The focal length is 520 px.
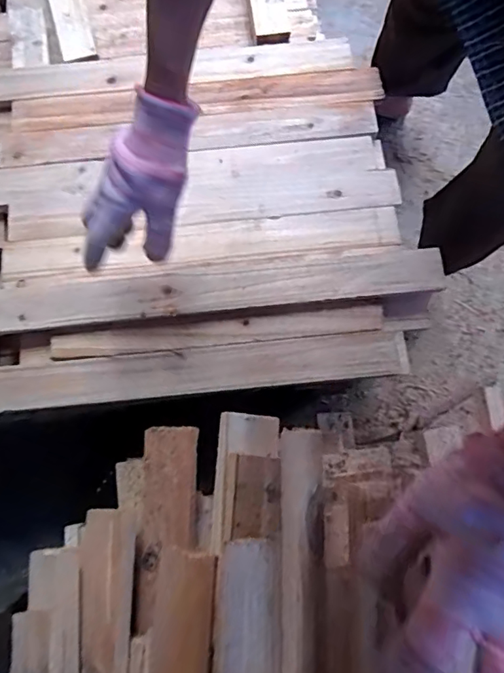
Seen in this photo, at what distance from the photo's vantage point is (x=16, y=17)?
716mm

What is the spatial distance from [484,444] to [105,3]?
2.679 ft

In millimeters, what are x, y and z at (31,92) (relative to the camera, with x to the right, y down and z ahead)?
(-304, -337, 664)

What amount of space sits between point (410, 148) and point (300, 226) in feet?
1.71

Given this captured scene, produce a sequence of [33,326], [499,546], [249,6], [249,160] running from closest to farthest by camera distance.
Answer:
[499,546] < [33,326] < [249,160] < [249,6]

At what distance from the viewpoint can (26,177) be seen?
63.2 centimetres

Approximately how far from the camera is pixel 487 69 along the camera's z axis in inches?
21.92

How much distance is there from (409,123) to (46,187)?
29.21 inches

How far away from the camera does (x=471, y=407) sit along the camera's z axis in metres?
0.94

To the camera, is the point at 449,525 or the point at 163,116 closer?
the point at 449,525

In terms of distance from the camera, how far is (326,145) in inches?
26.29

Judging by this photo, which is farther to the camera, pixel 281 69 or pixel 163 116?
pixel 281 69

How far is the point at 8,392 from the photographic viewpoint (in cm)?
59.3

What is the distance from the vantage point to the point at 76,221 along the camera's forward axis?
0.64 meters

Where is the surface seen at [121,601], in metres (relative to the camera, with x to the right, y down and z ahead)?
(-0.113, 0.222, 0.460)

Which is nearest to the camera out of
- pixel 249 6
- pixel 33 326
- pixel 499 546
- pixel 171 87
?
pixel 499 546

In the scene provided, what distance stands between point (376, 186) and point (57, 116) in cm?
43.3

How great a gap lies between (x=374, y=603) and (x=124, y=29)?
0.80 meters

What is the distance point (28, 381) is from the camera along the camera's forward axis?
0.59m

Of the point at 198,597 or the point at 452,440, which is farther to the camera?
the point at 452,440

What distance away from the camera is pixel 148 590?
0.50 metres

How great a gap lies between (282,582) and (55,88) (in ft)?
2.15

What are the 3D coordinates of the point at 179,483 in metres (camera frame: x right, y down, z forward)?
(-0.071, 0.136, 0.504)
